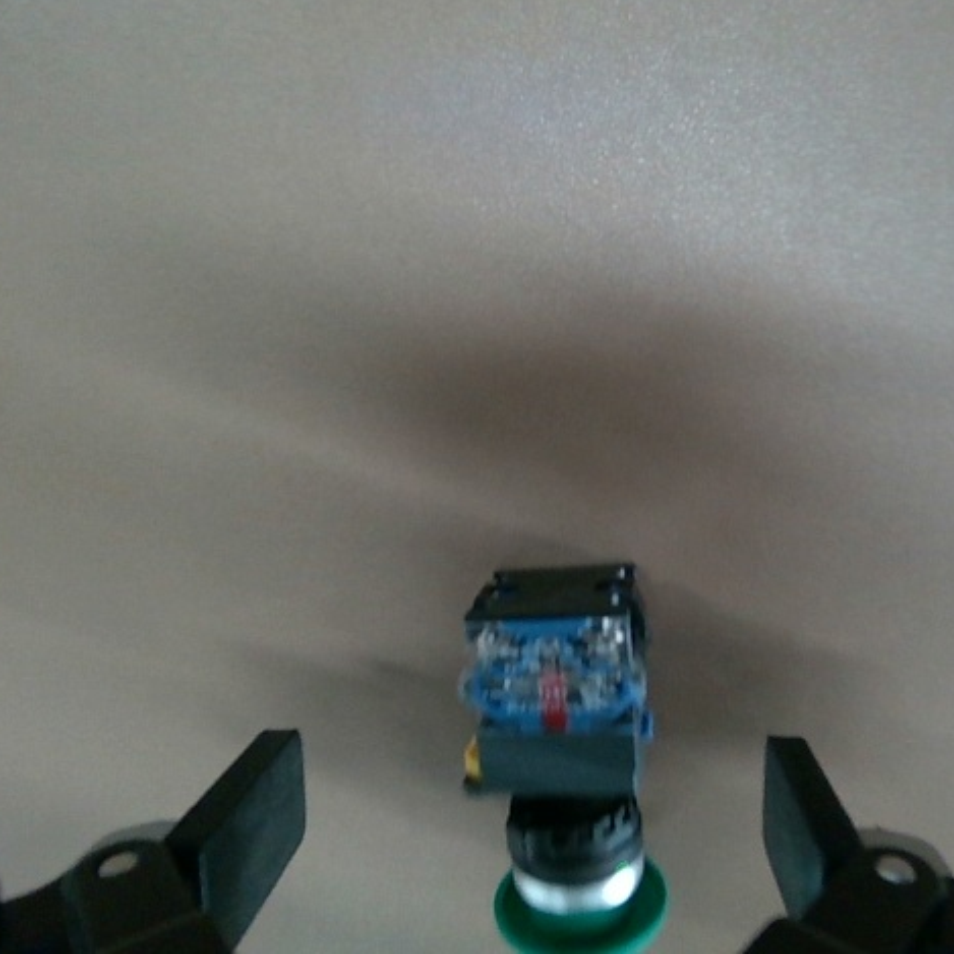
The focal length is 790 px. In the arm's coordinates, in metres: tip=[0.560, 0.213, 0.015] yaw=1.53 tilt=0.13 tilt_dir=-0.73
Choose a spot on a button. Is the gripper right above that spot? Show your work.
Button: at (554, 692)
Where the gripper would land: (541, 755)
Error right in the image ≈ 0.004 m
Error up in the image ≈ 0.019 m
Image right, in the arm's axes = (cos(yaw), sin(yaw)) = (cos(1.53), sin(1.53)) = (0.041, 0.999)
Image up, in the arm's axes = (-sin(yaw), cos(yaw)) = (-0.999, 0.041)
Move = error right × image right + error up × image up = 0.004 × (0.041, 0.999) + 0.019 × (-0.999, 0.041) = (-0.019, 0.005) m
Target = tip + move = (0.560, 0.213) + (-0.019, 0.005) = (0.541, 0.218) m
Distance to move = √((-0.019)² + 0.005²) = 0.01965 m
Lined up (within 0.02 m)? 0.01965 < 0.02, so yes
